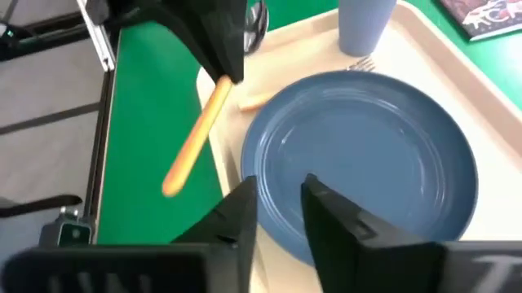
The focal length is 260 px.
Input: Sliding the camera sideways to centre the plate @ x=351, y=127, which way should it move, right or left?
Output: Right.
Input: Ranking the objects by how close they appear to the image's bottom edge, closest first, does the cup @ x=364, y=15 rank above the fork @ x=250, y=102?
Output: No.
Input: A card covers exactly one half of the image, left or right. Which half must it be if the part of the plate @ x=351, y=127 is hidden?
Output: Right.
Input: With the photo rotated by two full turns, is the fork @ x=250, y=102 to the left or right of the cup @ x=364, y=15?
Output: Left.
